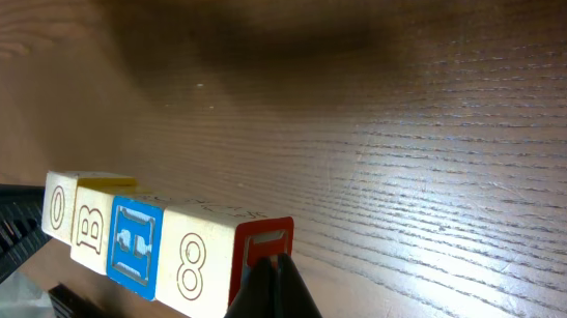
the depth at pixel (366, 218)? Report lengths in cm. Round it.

19

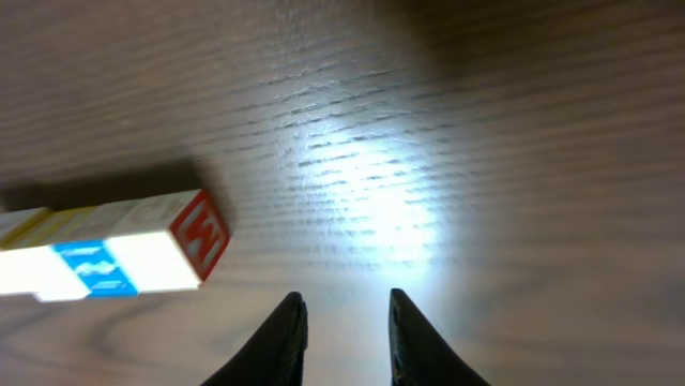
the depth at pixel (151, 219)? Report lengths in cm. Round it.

13

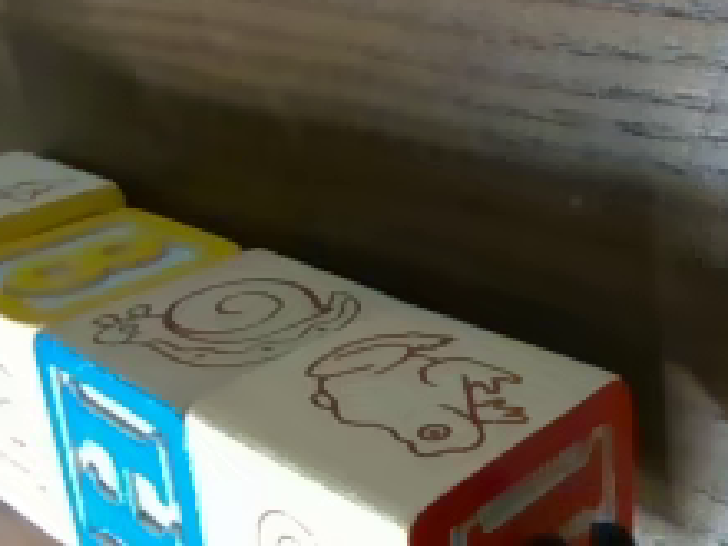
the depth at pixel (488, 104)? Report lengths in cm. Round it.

10

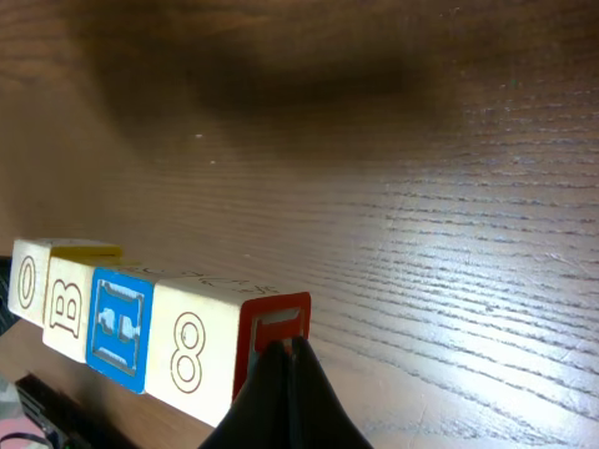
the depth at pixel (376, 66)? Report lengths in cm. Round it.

16

